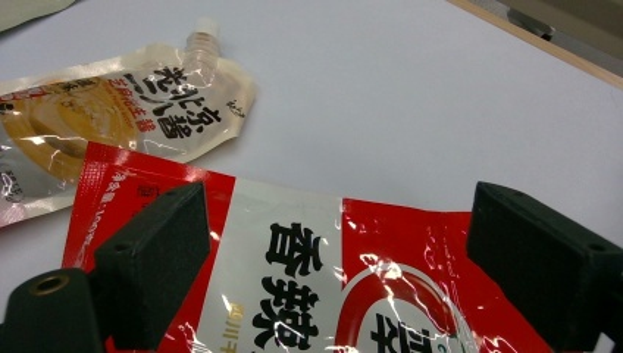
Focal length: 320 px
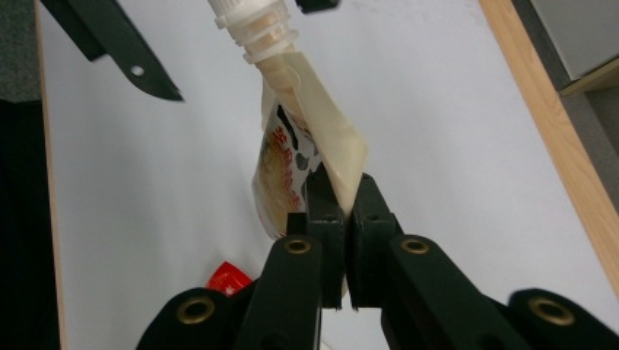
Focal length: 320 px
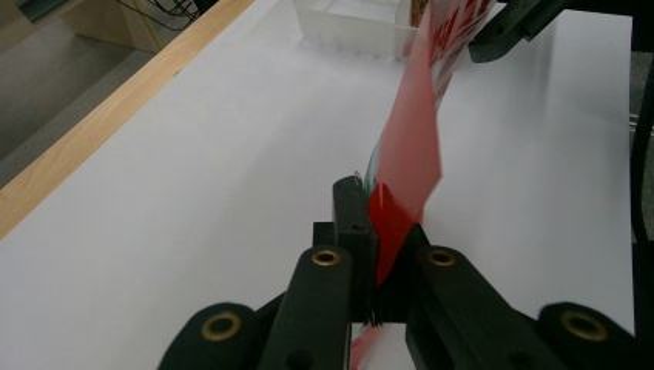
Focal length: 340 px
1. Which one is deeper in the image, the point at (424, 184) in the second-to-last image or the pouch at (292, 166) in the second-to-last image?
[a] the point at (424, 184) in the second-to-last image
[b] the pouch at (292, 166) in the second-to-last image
a
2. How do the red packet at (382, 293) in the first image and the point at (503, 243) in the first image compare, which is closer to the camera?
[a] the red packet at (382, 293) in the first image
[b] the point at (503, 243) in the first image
b
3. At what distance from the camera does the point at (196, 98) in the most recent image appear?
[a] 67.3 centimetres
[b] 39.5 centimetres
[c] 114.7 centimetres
b
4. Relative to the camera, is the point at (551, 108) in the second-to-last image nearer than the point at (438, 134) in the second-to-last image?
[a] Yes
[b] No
b
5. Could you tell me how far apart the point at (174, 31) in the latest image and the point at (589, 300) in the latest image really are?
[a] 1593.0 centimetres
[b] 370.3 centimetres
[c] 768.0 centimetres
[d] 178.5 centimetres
d
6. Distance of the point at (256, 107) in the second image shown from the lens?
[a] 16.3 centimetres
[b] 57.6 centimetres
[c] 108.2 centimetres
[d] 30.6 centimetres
d
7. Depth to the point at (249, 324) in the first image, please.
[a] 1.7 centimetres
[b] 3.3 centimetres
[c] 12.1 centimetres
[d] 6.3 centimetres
c
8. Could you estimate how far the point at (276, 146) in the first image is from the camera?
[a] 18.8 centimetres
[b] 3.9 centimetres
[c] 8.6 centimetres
a
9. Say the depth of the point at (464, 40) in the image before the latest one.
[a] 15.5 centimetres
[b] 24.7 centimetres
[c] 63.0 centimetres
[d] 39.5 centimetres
d
